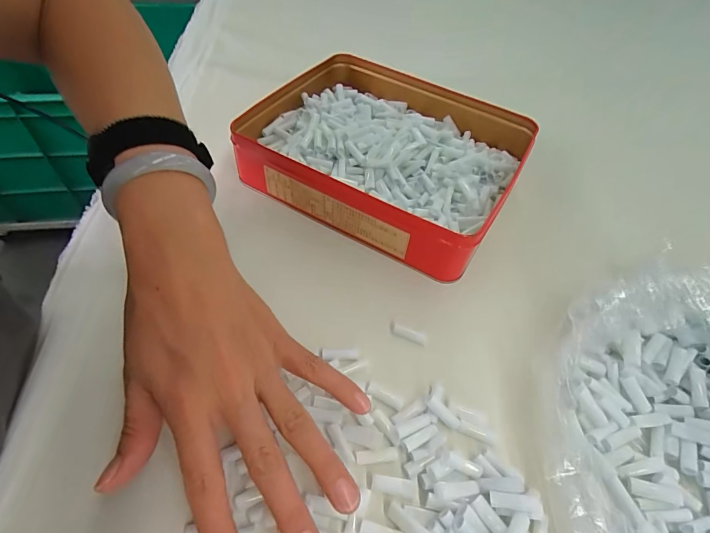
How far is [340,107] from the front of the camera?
16.02 inches

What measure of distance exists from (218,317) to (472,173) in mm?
261

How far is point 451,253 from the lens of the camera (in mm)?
295

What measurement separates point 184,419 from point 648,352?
30.3 cm

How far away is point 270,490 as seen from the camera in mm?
187

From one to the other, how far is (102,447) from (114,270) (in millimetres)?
131

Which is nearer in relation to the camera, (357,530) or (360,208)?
(357,530)

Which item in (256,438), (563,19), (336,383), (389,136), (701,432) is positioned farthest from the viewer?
(563,19)

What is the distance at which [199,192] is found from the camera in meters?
0.241

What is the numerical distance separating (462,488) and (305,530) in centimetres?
9.4

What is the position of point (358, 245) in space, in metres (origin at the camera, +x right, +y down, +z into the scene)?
(0.003, -0.020, 0.347)

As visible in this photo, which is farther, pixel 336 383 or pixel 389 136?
pixel 389 136

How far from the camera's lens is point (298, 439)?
201 mm

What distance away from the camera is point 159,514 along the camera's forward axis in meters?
0.218

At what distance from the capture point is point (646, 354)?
269mm

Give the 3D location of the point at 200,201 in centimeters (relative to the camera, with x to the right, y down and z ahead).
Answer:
(-9.6, -4.1, 23.7)

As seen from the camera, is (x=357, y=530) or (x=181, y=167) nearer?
(x=357, y=530)

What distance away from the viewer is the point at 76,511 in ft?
0.718

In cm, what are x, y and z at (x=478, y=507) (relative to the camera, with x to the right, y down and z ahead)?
(7.0, 13.6, 21.6)

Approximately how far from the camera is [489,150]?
0.397 m

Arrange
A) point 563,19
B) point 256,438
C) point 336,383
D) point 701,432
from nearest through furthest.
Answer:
point 256,438 → point 336,383 → point 701,432 → point 563,19

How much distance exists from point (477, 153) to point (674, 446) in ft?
0.903

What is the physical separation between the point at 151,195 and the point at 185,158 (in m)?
0.033
